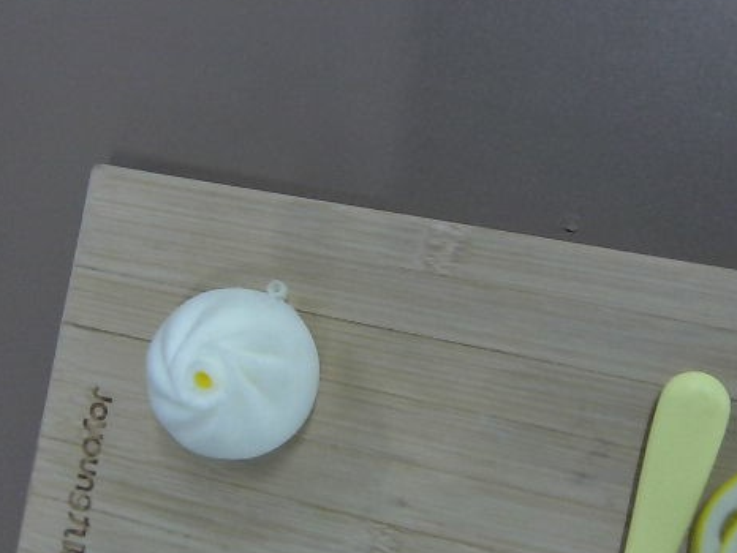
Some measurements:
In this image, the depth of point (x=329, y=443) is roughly 10.4 inches.
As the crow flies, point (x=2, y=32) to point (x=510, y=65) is 8.6 inches.
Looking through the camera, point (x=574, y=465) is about 9.5 inches away.
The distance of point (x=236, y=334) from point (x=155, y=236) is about 2.7 inches.
